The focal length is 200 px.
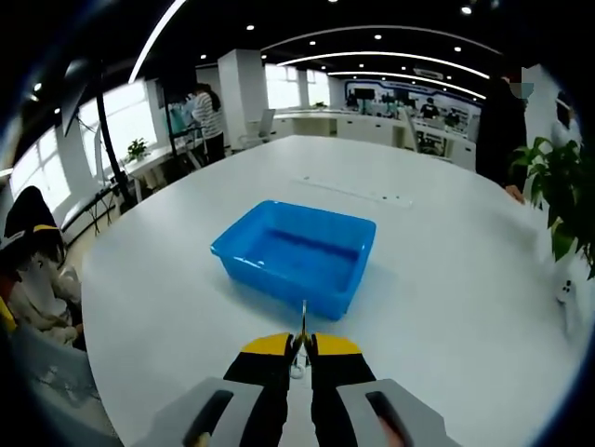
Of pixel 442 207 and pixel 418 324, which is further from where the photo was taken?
pixel 442 207

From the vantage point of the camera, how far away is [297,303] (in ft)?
0.643

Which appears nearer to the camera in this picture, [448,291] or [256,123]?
[448,291]

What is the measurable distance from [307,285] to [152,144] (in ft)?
14.295

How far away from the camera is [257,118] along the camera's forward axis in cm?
353.5

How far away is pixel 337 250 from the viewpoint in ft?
0.864

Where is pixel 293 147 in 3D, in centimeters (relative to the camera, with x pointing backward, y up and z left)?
(-77.3, 38.2, 2.8)

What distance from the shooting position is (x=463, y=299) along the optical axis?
0.177 metres

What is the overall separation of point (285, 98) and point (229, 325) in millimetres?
5764

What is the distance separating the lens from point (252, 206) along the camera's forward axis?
1.273ft

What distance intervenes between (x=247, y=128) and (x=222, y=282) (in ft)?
12.566

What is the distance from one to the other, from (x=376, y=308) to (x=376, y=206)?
22.4 cm

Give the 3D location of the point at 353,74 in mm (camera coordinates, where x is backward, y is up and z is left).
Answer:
(-4176, 4820, -1594)

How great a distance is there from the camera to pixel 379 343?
162mm

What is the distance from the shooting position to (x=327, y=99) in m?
5.130

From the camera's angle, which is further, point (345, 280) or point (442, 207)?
point (442, 207)

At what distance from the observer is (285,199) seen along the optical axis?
15.61 inches

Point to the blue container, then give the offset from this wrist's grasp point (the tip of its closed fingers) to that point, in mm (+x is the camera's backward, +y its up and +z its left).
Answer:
(297, 247), offset (-150, 48, 7)

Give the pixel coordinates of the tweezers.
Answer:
[303, 321]
